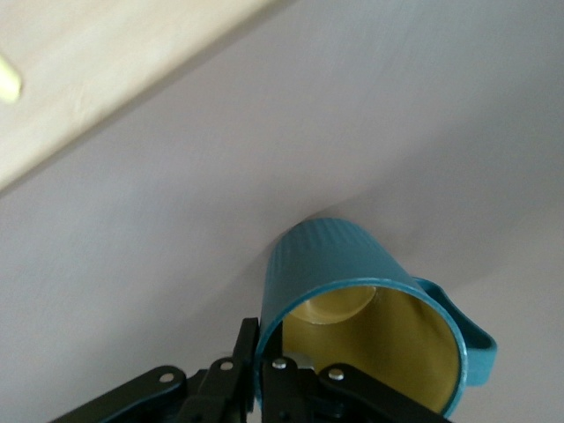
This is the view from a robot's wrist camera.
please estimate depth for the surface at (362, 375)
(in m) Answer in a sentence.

From the lens, the surface at (362, 375) is about 0.108 m away.

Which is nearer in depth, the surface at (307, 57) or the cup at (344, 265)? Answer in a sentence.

From the camera's viewpoint, the closer of the surface at (307, 57) and the cup at (344, 265) is the cup at (344, 265).

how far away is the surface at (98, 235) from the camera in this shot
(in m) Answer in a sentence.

The range from the camera to the surface at (98, 235) is 0.216 m.

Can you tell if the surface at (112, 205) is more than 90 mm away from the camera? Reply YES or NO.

YES

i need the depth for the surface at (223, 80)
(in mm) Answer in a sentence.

From the viewpoint of this photo, the surface at (223, 80) is 195 mm away.

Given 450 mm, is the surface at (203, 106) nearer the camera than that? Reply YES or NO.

YES

